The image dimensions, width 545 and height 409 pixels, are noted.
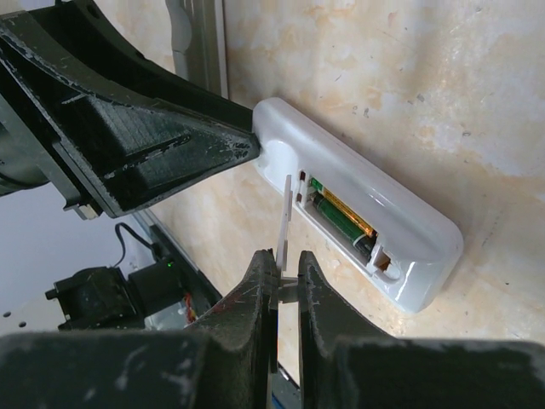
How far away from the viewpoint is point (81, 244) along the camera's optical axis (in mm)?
751

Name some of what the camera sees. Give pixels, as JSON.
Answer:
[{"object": "thin white battery cover", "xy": [285, 221]}]

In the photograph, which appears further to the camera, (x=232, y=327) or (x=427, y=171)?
(x=427, y=171)

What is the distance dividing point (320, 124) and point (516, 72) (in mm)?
96

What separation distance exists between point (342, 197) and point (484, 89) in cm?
6.9

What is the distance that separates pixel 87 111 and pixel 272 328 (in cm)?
15.7

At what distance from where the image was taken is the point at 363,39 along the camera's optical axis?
148 millimetres

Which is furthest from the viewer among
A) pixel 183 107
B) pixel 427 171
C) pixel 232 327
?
pixel 183 107

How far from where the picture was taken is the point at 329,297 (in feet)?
0.306

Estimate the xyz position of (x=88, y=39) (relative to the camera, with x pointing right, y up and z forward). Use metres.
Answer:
(-0.098, 0.088, 0.203)

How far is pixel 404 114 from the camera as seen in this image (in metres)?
0.144

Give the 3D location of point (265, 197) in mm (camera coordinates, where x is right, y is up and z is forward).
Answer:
(-5, 5, 262)

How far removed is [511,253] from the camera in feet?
0.410

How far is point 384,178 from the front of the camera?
15.2cm

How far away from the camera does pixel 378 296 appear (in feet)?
0.640

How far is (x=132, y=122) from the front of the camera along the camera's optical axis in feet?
0.614

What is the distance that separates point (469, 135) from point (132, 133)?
155mm

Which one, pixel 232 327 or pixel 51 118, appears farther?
pixel 51 118
